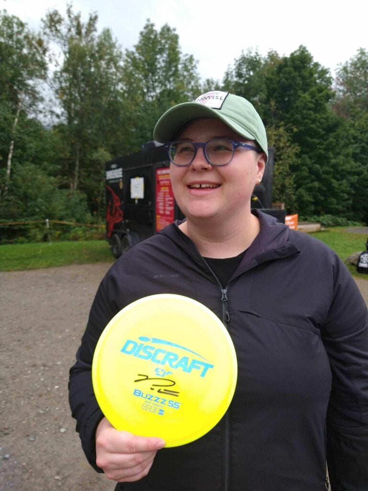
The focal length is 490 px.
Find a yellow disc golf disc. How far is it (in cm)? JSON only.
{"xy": [164, 368], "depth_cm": 71.6}
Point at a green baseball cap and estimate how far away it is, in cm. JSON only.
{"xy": [218, 110], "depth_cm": 80.2}
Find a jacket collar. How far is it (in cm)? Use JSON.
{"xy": [256, 251], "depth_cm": 84.0}
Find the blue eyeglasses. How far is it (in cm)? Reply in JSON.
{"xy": [209, 150], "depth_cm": 82.5}
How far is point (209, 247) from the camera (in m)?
0.87
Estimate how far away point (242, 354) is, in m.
0.78
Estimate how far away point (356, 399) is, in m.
0.82
